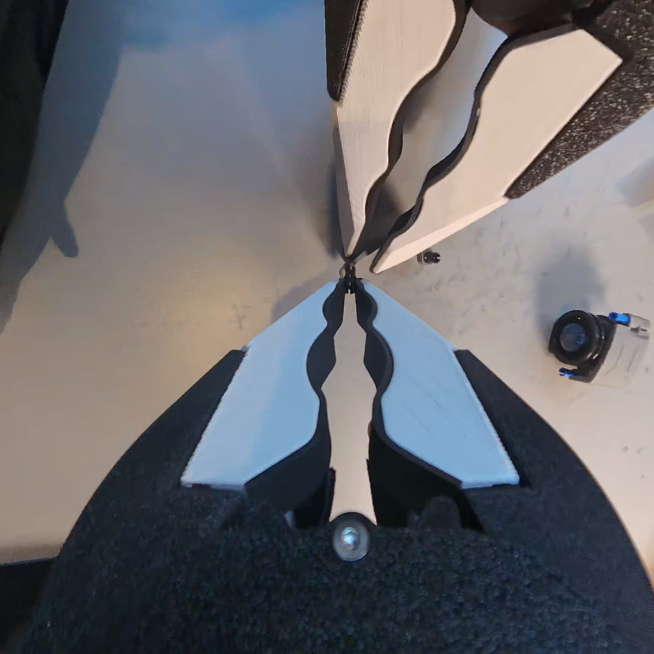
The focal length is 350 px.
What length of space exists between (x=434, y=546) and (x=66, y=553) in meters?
0.061

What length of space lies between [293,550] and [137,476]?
0.114 feet

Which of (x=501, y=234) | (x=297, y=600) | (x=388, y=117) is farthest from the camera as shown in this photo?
(x=501, y=234)

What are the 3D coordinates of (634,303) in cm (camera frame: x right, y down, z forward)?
(18.8, -1.5, 19.4)

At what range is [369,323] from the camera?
116 millimetres

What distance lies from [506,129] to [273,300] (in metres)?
0.122

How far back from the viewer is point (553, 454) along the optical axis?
0.214ft

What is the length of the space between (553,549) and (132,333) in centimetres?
17.9

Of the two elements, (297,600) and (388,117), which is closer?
(297,600)

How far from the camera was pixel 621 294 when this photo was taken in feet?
0.631

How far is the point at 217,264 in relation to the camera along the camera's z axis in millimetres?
171

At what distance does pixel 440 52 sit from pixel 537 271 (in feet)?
0.459

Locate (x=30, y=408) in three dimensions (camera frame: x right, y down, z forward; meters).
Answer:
(-0.138, 0.038, 0.177)

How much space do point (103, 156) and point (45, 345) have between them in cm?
9.0

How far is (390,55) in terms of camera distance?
9.2 centimetres

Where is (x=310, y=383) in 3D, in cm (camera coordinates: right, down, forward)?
(-0.3, 1.4, 8.7)

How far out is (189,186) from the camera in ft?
0.538

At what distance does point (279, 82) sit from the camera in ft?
0.519

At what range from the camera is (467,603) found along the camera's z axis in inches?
1.77

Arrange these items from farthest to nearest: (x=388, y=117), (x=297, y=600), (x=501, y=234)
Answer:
(x=501, y=234) > (x=388, y=117) > (x=297, y=600)

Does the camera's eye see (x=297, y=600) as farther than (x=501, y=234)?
No

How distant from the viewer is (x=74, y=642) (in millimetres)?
47
